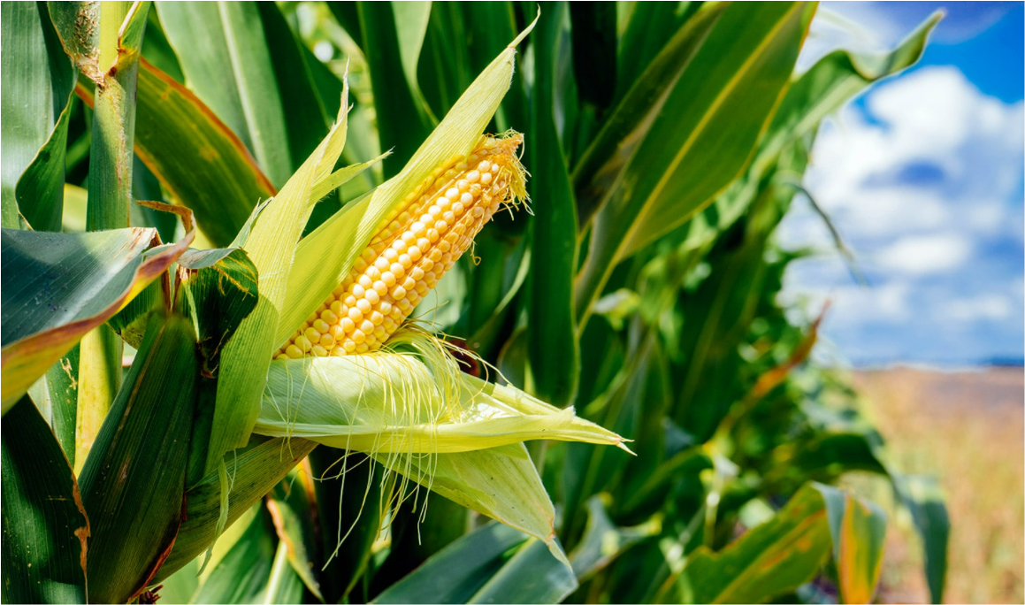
<question>For this image, determine the depth of the green husk leaf at (370, 211). Use centimetres. Digits only.</question>
<answer>35.7</answer>
<question>Depth to the corn cob, please. Use centimetres. Digits only.</question>
<answer>35.4</answer>
<question>Judging by the image, how wide do you think the corn cob is, in centimetres? Digits only.</question>
<answer>3.9</answer>
